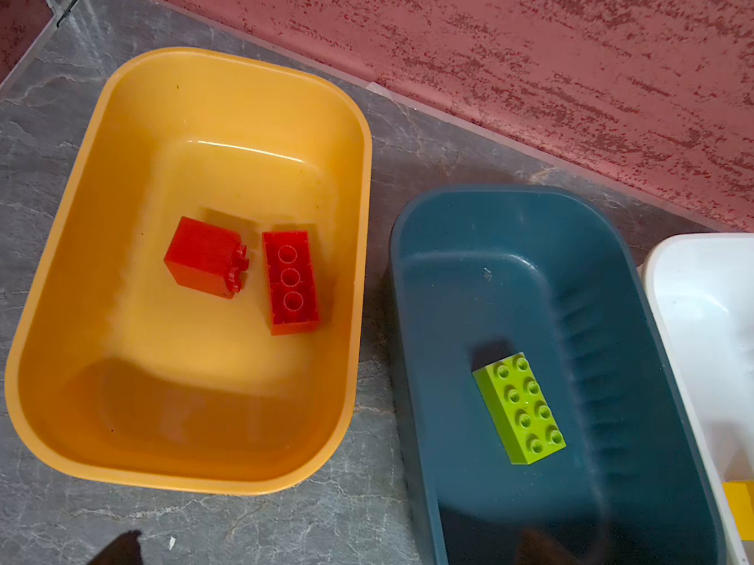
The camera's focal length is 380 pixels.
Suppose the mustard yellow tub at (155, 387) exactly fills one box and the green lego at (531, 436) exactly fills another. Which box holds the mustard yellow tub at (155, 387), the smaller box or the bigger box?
the bigger box
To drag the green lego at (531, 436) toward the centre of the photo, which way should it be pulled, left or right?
left
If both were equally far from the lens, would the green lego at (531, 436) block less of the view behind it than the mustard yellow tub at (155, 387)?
yes
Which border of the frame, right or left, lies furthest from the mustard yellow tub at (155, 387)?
right
